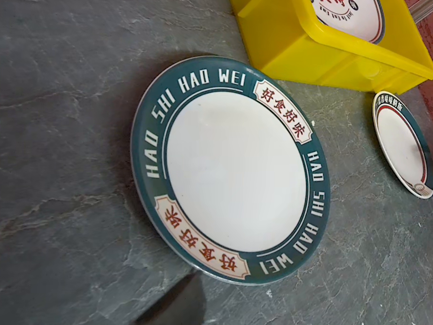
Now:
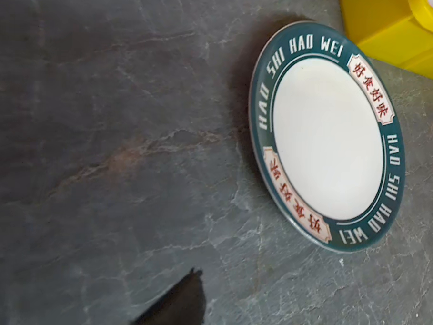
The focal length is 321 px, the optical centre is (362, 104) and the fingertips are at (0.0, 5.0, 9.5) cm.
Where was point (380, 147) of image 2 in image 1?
[301, 166]
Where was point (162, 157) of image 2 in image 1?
[25, 235]
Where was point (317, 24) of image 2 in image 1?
[213, 57]
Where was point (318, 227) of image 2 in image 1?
[233, 265]
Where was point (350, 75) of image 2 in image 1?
[259, 101]
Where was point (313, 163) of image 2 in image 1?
[222, 201]
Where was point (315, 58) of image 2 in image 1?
[214, 92]
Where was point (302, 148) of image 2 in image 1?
[207, 188]
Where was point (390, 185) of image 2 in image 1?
[315, 202]
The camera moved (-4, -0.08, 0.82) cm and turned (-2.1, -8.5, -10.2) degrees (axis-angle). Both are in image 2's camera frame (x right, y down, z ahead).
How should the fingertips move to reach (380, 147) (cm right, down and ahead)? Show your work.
Same point in image 1: (301, 166)
Lens distortion: small
Corrected for the turn = (301, 166) rotated by (2.1, 8.5, 10.2) degrees = (341, 146)
Shift in x = 341 − 380 = -39 px
Pixels from centre = 341 − 362 = -21 px
Depth = (focal length × move right − pixels from centre × move ahead) / shift = (321 × (-4) − (-21) × 0.82) / (-39) = (-1284 − (-17.22)) / (-39) = -1266.78 / (-39) = 32.5 cm
Right of the camera ≈ 1.8 cm
Down from the camera ≈ 4.0 cm
From the fingertips = (right, down, depth) − fingertips = (1.8, 4.0, 32.5) − (0.0, 5.0, 9.5) = (1.8, -1.0, 23.0) cm
Between the fingers? no
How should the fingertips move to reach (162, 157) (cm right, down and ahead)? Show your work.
Same point in image 1: (25, 235)
Lens distortion: small
Corrected for the turn = (25, 235) rotated by (2.1, 8.5, 10.2) degrees = (101, 157)
Shift in x = 101 − 162 = -61 px
Pixels from centre = 101 − 362 = -261 px
Depth = (focal length × move right − pixels from centre × move ahead) / shift = (321 × (-4) − (-261) × 0.82) / (-61) = (-1284 − (-214.02)) / (-61) = -1069.98 / (-61) = 17.5 cm
Right of the camera ≈ -10.9 cm
Down from the camera ≈ 2.7 cm
From the fingertips = (right, down, depth) − fingertips = (-10.9, 2.7, 17.5) − (0.0, 5.0, 9.5) = (-10.9, -2.3, 8.0) cm
Between the fingers? no
